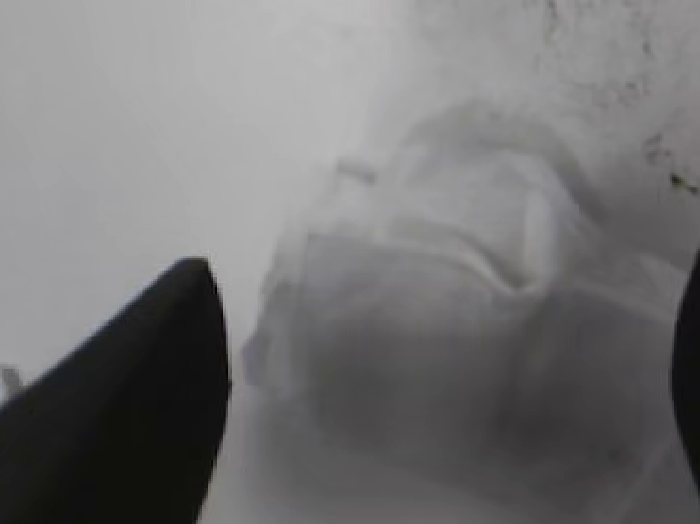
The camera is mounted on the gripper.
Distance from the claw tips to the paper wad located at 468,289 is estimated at 12 millimetres.
